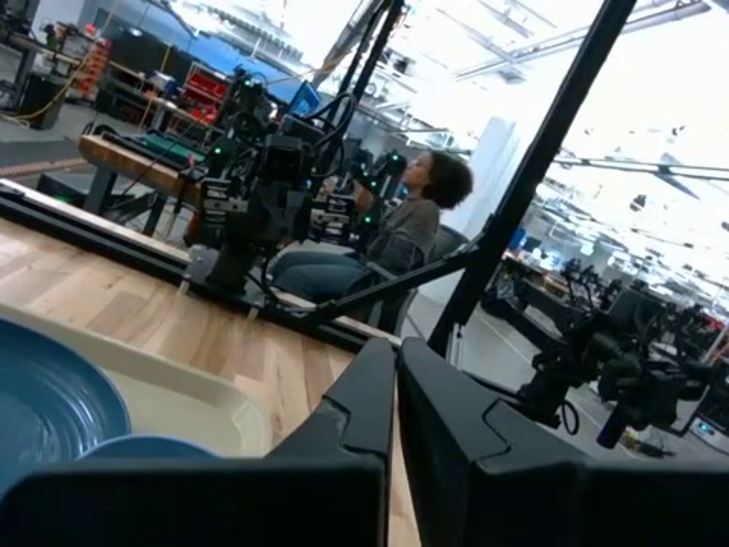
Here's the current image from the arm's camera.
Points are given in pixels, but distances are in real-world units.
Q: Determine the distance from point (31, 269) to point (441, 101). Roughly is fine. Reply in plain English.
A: 16 ft or so.
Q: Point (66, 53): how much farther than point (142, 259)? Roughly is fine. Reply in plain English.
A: Close to 13 ft.
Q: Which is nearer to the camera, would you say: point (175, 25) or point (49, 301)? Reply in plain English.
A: Point (49, 301) is closer to the camera.
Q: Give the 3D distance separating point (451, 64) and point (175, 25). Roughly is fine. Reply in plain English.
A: Looks like 9 ft.
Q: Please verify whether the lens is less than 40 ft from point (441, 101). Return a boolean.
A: true
